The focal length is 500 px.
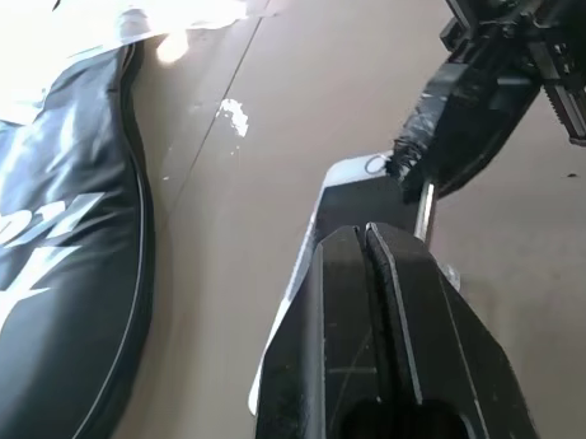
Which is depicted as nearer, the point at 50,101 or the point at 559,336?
the point at 559,336

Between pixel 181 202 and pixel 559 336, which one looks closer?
pixel 559 336

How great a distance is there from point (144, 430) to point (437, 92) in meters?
0.196

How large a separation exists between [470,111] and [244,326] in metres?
0.153

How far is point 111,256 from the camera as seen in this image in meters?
0.286

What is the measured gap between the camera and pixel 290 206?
32.3 cm

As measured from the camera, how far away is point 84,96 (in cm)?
42.5

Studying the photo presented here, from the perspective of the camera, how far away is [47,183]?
35.5 centimetres

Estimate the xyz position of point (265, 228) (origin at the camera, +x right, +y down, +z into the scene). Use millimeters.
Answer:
(-17, 5, 314)

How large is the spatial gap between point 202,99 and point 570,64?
33.4 centimetres

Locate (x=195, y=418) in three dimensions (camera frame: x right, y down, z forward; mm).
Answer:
(-44, 91, 231)

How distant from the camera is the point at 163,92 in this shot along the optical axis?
0.486m

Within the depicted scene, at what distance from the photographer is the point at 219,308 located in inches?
10.82

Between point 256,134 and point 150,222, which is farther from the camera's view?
point 256,134

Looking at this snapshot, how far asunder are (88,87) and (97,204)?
158 mm

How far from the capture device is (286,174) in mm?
348

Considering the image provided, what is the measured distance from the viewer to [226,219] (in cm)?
32.9

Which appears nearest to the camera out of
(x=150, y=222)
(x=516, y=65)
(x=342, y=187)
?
(x=516, y=65)

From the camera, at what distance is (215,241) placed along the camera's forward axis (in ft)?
1.036

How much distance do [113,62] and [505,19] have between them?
14.13 inches

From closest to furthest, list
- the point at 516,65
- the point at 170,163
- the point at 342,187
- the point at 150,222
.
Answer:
the point at 516,65, the point at 342,187, the point at 150,222, the point at 170,163

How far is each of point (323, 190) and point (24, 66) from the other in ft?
1.459

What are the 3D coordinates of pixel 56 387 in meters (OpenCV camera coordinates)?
(-0.106, 0.075, 0.228)
